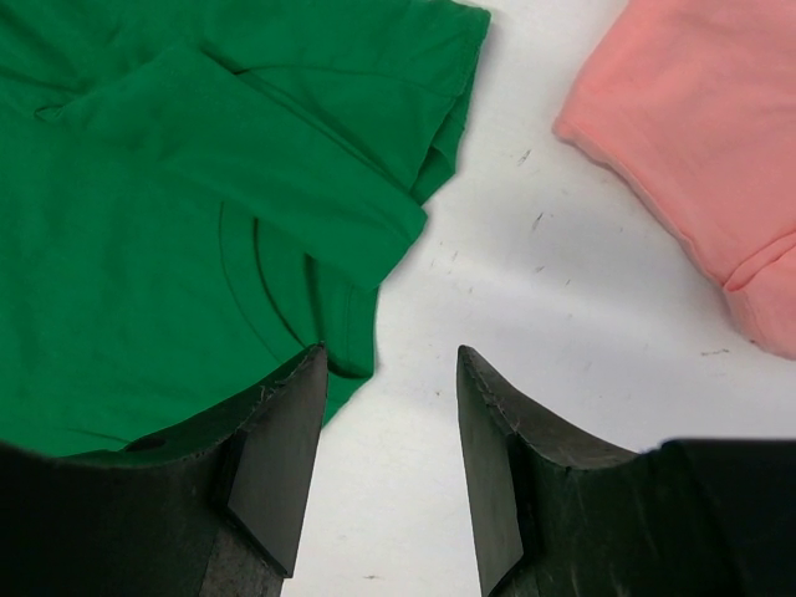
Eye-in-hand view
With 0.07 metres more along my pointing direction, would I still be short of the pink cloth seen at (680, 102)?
Yes.
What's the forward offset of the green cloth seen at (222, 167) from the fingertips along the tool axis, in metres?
About 0.135 metres.
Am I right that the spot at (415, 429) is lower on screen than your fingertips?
Yes.
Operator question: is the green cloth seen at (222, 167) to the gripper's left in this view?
Yes.
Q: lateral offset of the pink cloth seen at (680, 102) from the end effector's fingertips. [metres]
Right by 0.148 metres.
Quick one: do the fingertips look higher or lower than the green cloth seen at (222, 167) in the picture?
Lower.
